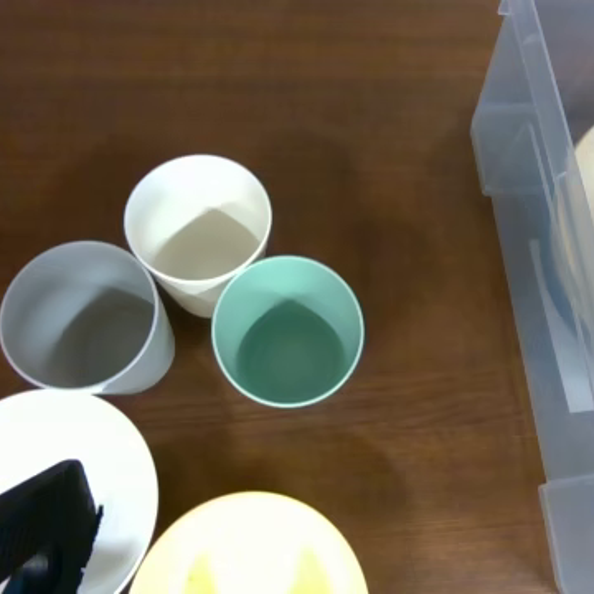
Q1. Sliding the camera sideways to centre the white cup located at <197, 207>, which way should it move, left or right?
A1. Left

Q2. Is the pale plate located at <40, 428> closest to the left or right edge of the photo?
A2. Left

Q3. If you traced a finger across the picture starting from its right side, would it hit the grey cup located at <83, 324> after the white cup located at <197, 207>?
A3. Yes

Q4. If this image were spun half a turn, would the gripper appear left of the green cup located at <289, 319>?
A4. Yes

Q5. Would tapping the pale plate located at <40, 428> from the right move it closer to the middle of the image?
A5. No

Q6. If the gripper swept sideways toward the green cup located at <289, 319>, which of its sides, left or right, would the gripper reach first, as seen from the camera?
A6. Right

